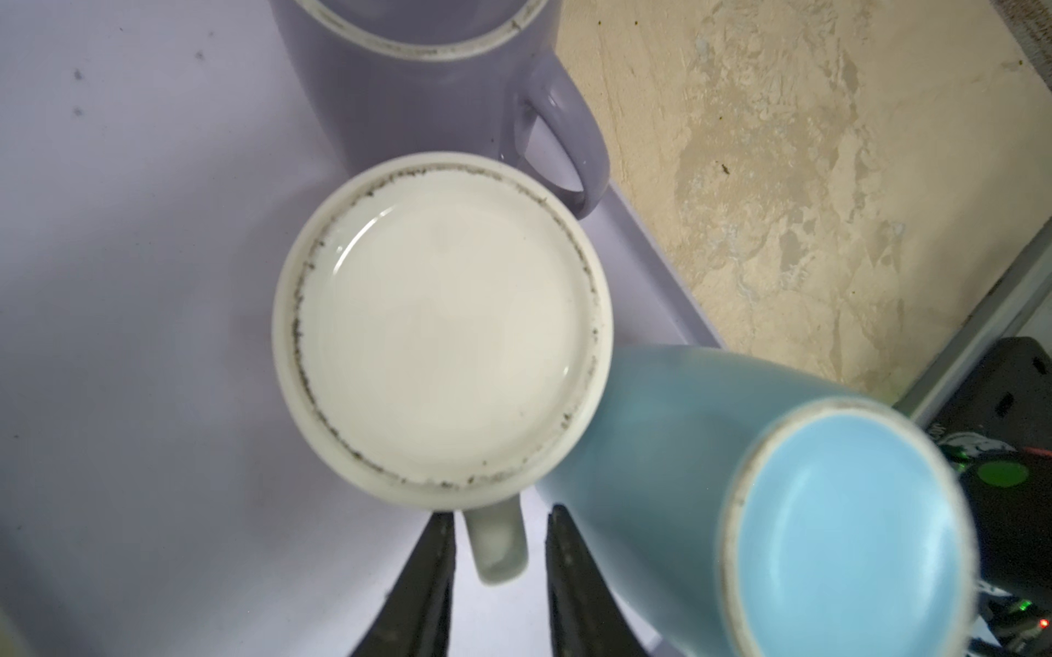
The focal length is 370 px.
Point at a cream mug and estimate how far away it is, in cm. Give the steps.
Location: (444, 330)
Opposite edges: (274, 302), (610, 359)
Size in pixels = sqrt((610 - 274)^2 + (359 - 302)^2) = 341 px
True size ≈ 7.6 cm
Distance = focal length * true size / size in pixels = 370 * 7.6 / 341 = 8.2 cm
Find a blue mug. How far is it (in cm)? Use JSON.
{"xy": [682, 455], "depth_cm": 7.7}
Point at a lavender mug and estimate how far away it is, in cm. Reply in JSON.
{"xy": [444, 96], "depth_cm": 9.3}
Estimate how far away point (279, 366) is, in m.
0.077
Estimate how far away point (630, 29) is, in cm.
19.8
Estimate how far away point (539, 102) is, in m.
0.107
